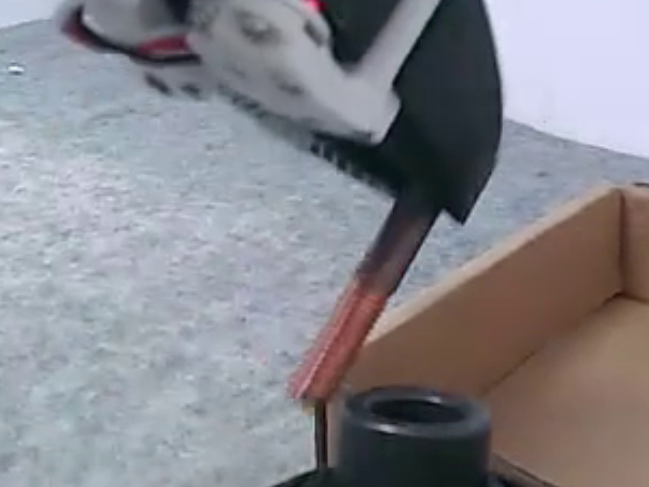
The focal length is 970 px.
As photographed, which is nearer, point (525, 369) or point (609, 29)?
point (525, 369)

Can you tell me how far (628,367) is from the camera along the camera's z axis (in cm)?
32.5

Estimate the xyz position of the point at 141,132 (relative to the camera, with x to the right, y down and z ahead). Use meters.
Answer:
(-0.100, -0.061, 0.560)

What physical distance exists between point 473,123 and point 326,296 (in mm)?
202

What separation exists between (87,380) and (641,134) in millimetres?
305

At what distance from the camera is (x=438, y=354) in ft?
0.922

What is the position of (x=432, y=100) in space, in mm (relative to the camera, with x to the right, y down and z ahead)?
(19, -25, 168)

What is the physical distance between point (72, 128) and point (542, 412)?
35.9cm

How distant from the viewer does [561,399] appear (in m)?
0.310

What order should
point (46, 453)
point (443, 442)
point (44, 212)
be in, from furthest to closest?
point (44, 212) > point (46, 453) > point (443, 442)

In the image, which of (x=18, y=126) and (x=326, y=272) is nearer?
(x=326, y=272)

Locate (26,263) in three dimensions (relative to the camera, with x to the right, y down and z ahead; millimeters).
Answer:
(-122, 9, 424)

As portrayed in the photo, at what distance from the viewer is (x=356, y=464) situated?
4.51 inches

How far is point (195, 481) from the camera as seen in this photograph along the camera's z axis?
28.1 centimetres

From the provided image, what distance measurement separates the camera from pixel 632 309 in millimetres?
356

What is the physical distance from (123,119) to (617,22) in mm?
281

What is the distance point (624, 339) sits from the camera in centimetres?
33.9

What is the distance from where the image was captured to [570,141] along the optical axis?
0.517 meters

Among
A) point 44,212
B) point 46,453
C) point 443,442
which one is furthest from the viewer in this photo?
point 44,212

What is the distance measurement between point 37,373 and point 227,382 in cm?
7.0

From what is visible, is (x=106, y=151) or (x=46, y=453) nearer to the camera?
(x=46, y=453)

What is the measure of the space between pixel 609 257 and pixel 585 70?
0.172 m

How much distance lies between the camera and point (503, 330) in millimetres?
310
